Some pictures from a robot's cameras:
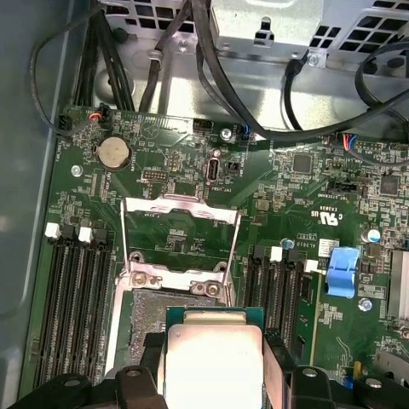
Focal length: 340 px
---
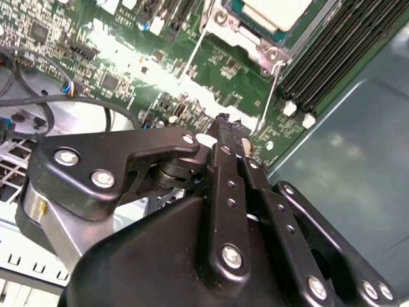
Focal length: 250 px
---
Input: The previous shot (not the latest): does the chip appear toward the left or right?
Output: right
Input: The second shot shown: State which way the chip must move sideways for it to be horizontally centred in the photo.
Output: right
